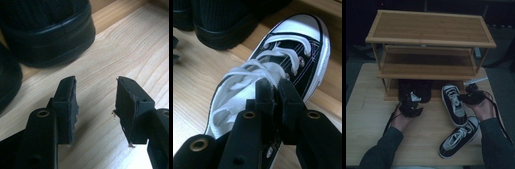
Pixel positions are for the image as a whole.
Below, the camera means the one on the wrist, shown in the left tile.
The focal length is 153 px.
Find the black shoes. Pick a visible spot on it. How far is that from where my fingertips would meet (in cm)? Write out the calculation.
Where the fingertips would meet: pixel (95, 94), depth ≈ 11.4 cm
Black shoes: pixel (39, 32), depth ≈ 10.7 cm
Forward = object depth − fingertip depth = 10.7 − 11.4 = -0.7 cm
Right of the fingertips ≈ -3.9 cm
Down from the fingertips ≈ -4.4 cm
Distance = √(forward² + right² + down²) = √((-0.7)² + (-3.9)² + (-4.4)²) = 5.9 cm
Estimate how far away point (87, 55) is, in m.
0.16
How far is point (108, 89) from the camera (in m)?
0.15
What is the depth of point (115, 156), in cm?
12.3
